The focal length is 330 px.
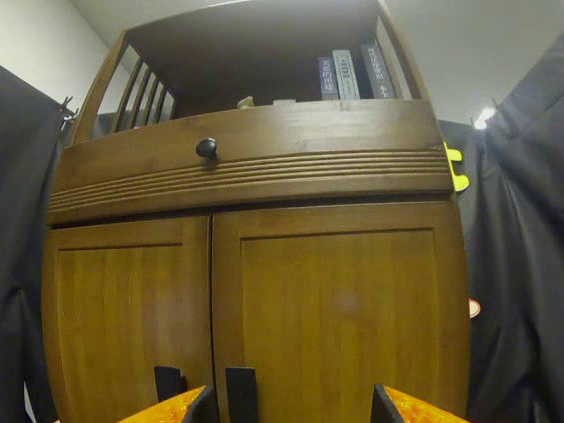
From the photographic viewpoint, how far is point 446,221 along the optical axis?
310 mm

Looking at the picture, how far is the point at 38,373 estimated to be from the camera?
33.62 inches

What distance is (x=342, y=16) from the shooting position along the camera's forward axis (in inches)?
23.09

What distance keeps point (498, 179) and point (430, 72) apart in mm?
750

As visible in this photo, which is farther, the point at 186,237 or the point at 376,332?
the point at 186,237

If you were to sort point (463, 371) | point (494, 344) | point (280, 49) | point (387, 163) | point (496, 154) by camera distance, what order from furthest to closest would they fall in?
point (496, 154), point (494, 344), point (280, 49), point (387, 163), point (463, 371)

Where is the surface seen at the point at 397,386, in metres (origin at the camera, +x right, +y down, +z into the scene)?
(0.118, 0.199, 0.266)

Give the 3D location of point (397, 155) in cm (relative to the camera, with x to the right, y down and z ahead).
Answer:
(13.3, -7.7, 35.4)

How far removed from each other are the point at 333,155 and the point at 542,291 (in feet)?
3.04

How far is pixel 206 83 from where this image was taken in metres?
0.83

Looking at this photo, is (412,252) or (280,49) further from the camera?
(280,49)

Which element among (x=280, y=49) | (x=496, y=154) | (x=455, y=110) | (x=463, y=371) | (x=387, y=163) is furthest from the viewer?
(x=455, y=110)

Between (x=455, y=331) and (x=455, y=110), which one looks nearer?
(x=455, y=331)

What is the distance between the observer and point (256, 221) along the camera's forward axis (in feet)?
1.14

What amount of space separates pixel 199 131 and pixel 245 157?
0.280 feet

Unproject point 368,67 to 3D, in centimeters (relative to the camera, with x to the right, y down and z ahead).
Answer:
(17.0, -34.2, 58.5)

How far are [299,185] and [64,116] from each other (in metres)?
1.25

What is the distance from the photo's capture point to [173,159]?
1.292 feet

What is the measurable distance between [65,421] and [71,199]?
14.90 inches

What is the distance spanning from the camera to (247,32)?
0.65 meters

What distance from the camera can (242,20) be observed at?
2.002 ft

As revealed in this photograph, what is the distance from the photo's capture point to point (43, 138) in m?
0.95

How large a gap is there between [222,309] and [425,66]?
166.2 centimetres
